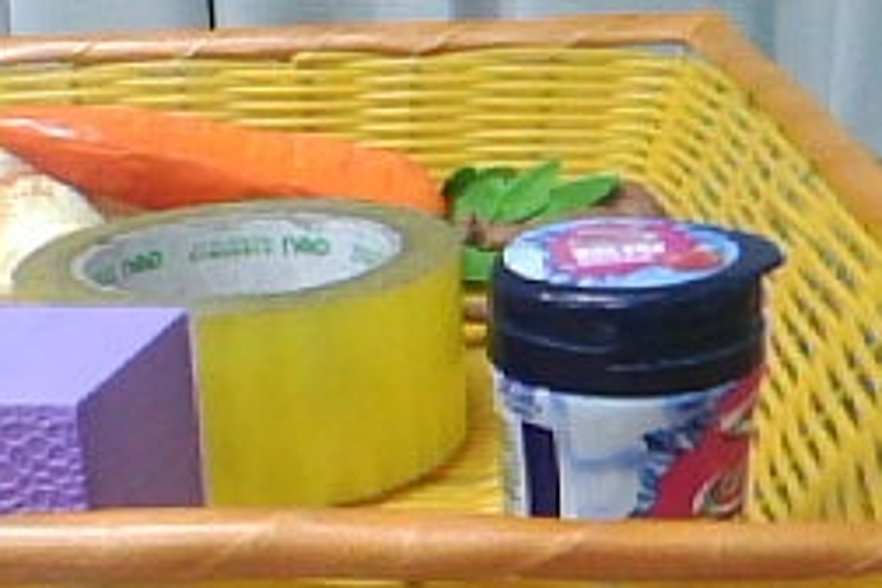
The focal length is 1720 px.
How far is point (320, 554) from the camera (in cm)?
24.6
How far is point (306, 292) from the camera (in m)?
0.386
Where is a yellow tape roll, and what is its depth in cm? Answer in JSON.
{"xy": [327, 302], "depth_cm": 38.0}
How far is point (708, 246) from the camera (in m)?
0.294
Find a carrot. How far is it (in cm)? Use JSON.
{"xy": [138, 155], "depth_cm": 50.1}
